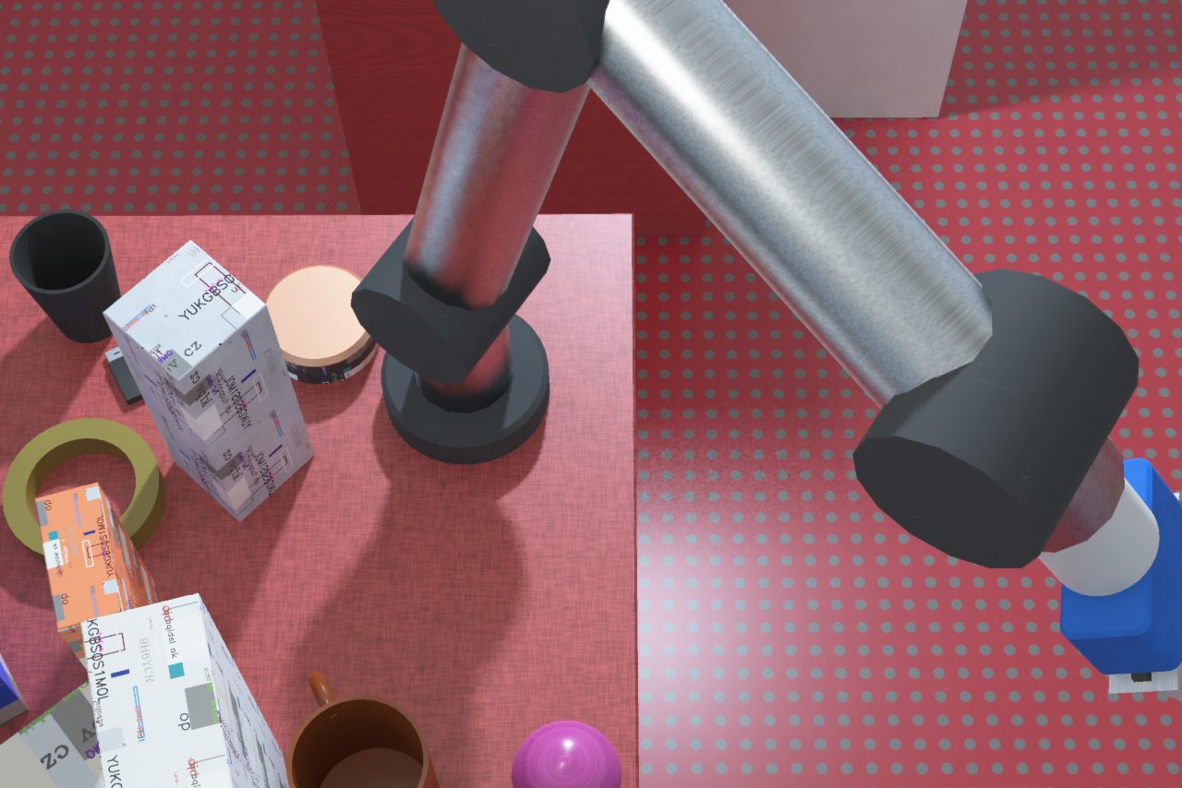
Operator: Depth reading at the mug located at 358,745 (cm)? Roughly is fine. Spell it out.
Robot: one hundred twenty-two centimetres
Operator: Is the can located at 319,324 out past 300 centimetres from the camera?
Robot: no
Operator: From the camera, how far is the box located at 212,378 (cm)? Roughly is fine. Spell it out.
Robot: one hundred sixteen centimetres
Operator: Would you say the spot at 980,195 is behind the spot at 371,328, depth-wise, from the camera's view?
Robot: yes
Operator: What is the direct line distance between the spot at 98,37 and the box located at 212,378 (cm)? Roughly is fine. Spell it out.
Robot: one hundred sixty centimetres
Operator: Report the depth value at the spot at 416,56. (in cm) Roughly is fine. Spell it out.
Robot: two hundred twelve centimetres
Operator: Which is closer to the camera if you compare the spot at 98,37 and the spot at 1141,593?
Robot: the spot at 1141,593
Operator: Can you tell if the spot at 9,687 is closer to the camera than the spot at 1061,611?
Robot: no
